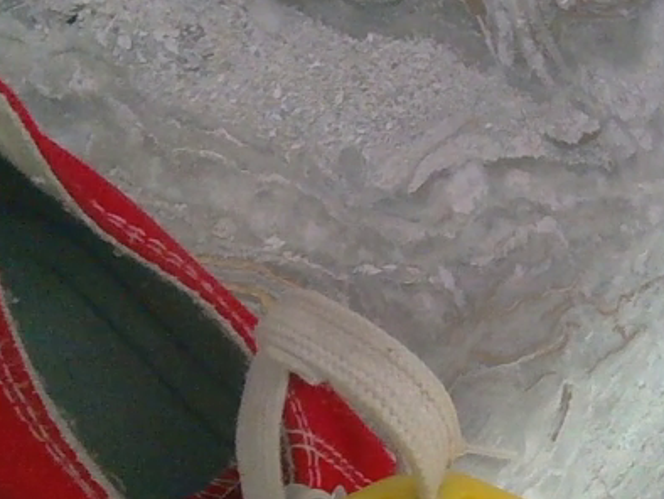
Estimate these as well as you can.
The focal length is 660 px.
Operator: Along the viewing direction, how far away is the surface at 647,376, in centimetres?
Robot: 27.4 centimetres
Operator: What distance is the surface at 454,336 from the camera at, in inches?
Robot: 8.9 inches
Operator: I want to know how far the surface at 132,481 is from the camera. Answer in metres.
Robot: 0.162 metres
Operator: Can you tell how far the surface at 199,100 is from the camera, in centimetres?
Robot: 19.9 centimetres
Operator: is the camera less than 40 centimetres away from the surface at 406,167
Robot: yes
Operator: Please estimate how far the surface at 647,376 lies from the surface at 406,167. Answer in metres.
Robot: 0.146 metres
